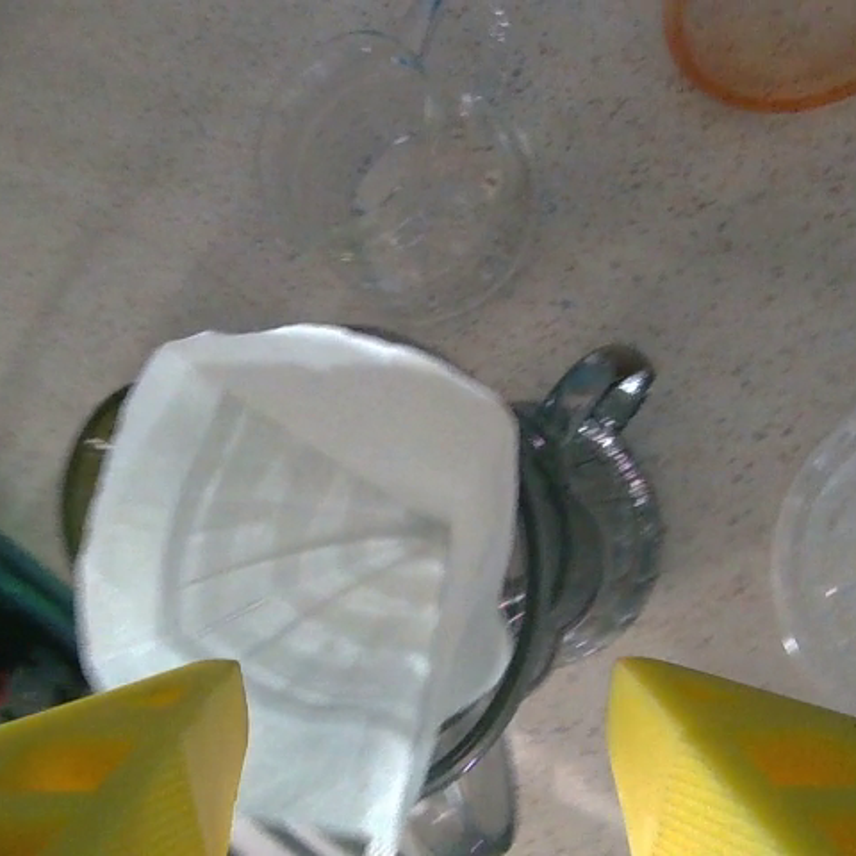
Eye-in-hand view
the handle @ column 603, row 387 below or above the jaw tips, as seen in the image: Above.
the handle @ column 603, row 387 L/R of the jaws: Right.
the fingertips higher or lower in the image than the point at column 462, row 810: Higher.
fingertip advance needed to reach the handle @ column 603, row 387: 13.6 cm.
